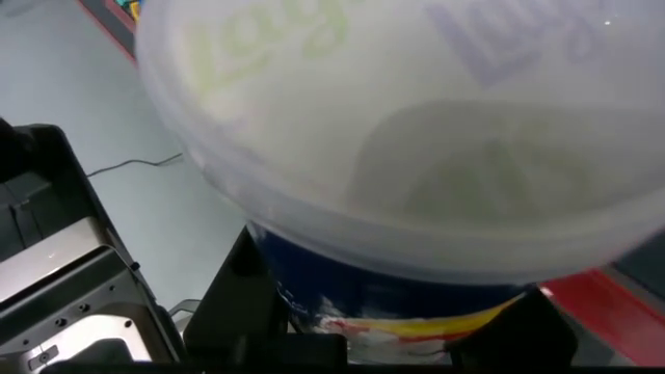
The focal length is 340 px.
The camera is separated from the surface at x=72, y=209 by 42.1 cm.
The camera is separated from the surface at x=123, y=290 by 39.4 cm.
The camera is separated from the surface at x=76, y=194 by 43.2 cm.
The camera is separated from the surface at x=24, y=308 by 36.2 cm.
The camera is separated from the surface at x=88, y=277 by 38.9 cm.
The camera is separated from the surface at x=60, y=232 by 40.3 cm.
